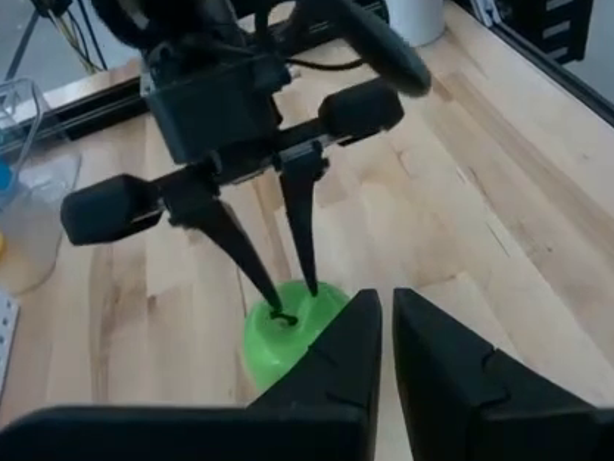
Depth check: is the spot at (171, 286) in front of the spot at (385, 114) from the camera's point of view? Answer in JSON.
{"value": false}
Please estimate how far the spot at (385, 114) lies from the spot at (180, 333). [cm] Answer in JSON.
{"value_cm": 25.5}
Work out how far the spot at (177, 75) is from the camera's viewpoint. [cm] Answer in JSON.
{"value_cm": 23.9}
Could you work out the distance between the spot at (467, 217) and the spot at (365, 348)? [cm] Answer in JSON.
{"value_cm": 34.4}
From where this photo was taken, how far away is the spot at (267, 287)? [cm] Answer in JSON.
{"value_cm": 27.6}
Distance between the spot at (267, 287) and the spot at (177, 75) please
[cm] Answer in JSON.
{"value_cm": 12.3}
I want to know how far the spot at (467, 217) is from the camera. [cm] Answer in JSON.
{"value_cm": 39.3}
